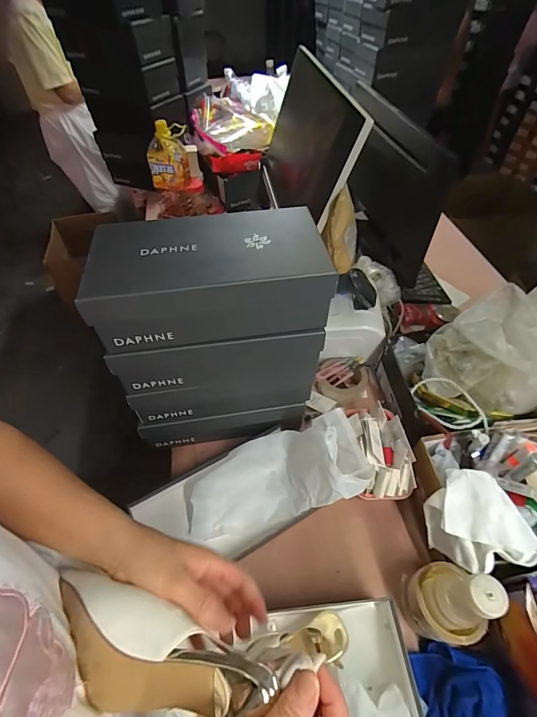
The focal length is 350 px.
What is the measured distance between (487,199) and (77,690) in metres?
2.026

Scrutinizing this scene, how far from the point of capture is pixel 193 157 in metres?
1.156

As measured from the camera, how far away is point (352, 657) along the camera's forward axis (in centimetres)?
48.1

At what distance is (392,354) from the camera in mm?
712

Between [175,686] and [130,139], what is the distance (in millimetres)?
1306

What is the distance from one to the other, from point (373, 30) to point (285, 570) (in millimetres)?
1758

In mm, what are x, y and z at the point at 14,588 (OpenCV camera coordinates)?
(-164, 148, 226)

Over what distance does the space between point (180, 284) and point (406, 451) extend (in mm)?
425

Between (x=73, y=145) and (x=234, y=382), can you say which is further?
(x=73, y=145)

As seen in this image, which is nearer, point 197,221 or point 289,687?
point 289,687

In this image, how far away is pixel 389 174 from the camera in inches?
31.91

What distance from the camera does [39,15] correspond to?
1215 millimetres

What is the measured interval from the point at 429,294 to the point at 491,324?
0.373 metres

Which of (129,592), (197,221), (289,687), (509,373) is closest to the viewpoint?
(289,687)

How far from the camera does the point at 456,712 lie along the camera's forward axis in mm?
414

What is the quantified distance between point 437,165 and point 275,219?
413 millimetres

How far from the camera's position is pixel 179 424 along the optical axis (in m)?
0.620

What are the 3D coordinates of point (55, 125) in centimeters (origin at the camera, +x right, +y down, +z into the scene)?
(-92.4, -101.0, 152.0)

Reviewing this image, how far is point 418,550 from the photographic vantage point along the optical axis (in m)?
0.557

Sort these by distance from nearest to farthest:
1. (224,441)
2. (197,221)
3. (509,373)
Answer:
1. (197,221)
2. (509,373)
3. (224,441)

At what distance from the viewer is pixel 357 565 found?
1.816 feet

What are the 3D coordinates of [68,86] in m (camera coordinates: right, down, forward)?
(-0.793, -1.077, 1.390)

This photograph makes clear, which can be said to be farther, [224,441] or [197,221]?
[224,441]
